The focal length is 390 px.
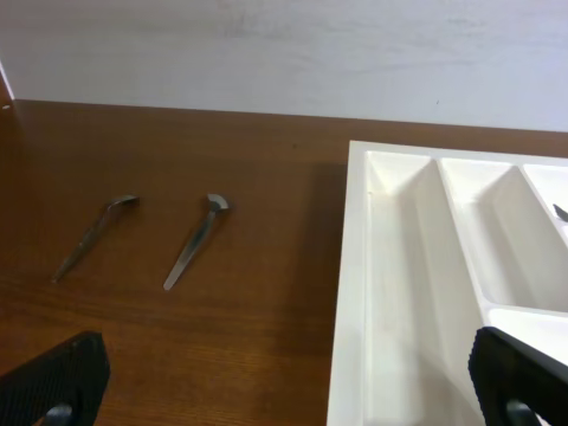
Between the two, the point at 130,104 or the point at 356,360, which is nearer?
the point at 356,360

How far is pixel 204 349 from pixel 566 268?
27.4 cm

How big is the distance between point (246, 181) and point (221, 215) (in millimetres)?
69

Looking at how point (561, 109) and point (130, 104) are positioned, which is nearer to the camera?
point (561, 109)

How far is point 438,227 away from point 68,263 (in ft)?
1.087

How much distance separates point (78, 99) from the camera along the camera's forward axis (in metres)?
0.649

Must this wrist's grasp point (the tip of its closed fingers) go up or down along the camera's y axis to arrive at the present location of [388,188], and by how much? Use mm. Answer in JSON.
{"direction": "up", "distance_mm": 61}

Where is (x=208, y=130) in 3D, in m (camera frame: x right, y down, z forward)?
(-0.109, -0.120, 0.563)

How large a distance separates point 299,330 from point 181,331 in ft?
0.288

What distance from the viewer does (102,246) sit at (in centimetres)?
36.3

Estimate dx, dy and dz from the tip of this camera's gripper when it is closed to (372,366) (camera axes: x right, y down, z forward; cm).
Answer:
(6.0, 7.3, 17.0)

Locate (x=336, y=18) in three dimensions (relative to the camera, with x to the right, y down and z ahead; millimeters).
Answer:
(72, -267, 523)

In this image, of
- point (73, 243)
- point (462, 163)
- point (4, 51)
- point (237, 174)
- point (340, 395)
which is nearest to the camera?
point (340, 395)

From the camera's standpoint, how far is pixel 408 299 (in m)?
0.313

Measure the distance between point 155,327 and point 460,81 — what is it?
0.518 m

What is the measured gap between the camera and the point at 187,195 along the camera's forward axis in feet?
1.412

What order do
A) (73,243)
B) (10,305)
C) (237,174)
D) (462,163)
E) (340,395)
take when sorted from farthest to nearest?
1. (237,174)
2. (462,163)
3. (73,243)
4. (10,305)
5. (340,395)

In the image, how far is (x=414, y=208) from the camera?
0.406 meters

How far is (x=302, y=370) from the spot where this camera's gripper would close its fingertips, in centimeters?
18.1

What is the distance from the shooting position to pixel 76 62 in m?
0.612

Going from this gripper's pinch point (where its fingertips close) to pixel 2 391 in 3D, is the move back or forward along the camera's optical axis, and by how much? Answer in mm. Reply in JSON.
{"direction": "back", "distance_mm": 30}

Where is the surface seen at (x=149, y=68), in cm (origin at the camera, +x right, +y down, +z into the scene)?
(-20.8, -22.5, 59.8)

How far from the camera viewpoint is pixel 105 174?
1.527 feet

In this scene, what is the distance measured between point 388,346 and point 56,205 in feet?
1.198

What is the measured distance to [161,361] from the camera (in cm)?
26.6

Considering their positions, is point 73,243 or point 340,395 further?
point 73,243

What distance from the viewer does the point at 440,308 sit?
0.297 meters
